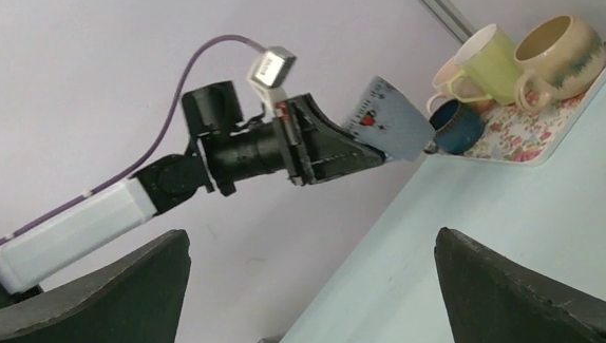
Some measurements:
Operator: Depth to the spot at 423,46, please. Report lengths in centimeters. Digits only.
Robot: 90.3
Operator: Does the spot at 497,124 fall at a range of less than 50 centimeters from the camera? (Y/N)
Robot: N
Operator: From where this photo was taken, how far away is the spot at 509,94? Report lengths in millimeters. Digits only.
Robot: 705
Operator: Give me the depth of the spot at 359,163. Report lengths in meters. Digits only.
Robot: 0.511
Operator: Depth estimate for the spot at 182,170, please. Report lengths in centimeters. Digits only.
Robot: 52.8
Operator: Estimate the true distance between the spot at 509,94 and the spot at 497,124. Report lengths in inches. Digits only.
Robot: 1.9
